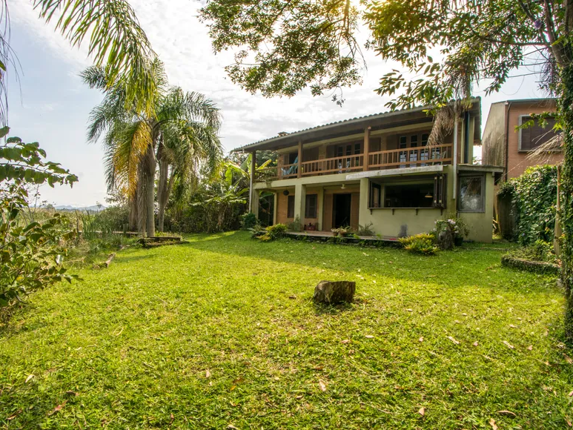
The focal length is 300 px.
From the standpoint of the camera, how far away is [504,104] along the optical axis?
1658 cm

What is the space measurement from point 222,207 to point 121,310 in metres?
13.8

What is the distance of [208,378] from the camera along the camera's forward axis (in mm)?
2734

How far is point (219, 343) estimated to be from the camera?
333 centimetres

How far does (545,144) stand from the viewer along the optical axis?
8308 millimetres

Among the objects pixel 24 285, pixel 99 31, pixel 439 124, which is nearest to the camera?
pixel 99 31

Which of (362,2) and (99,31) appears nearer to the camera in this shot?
(99,31)

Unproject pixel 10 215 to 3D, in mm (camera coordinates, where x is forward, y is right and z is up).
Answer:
(3052, -2904, -3)

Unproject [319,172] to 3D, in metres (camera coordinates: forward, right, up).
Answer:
(15.83, 1.70, 2.22)

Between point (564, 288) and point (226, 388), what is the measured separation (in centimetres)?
378

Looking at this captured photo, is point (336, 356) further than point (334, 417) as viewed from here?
Yes

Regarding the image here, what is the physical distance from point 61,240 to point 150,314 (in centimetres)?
414

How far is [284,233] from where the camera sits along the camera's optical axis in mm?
14024

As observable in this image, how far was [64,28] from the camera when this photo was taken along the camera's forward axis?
278 centimetres

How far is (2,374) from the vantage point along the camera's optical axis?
106 inches

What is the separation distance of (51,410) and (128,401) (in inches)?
22.2

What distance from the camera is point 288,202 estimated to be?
19.6 m

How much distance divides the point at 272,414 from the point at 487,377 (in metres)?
2.01

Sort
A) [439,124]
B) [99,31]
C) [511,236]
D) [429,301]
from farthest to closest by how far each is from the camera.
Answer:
[511,236] → [439,124] → [429,301] → [99,31]

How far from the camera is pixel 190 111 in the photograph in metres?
13.1

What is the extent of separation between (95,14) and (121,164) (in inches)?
323

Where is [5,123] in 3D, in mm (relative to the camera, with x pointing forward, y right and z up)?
(2403, -2331, 759)

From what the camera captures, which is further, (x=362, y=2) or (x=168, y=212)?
(x=168, y=212)
